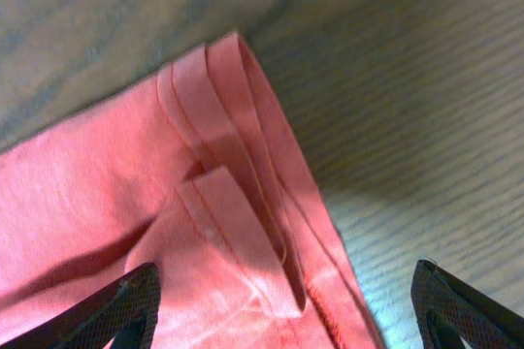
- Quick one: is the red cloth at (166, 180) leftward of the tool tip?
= Yes.
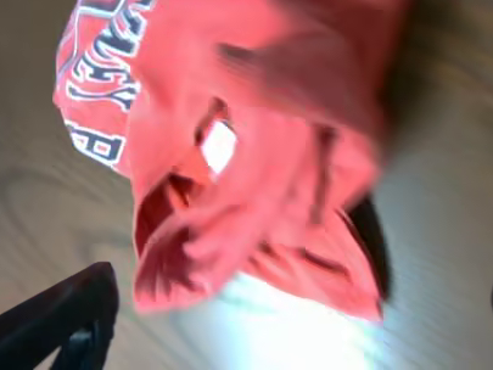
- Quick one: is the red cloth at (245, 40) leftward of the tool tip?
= Yes.
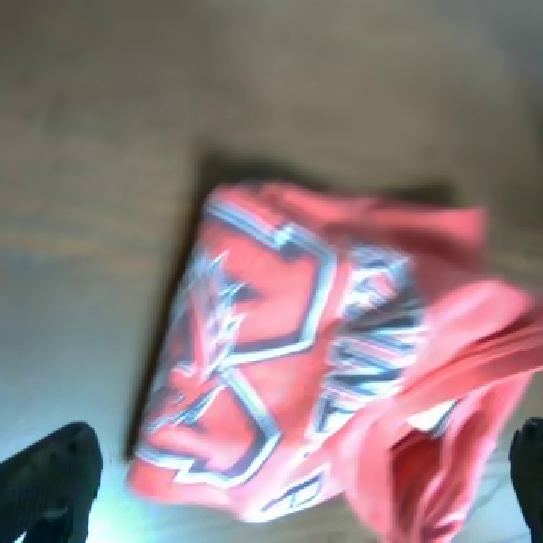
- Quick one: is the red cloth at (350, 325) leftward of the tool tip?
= No.
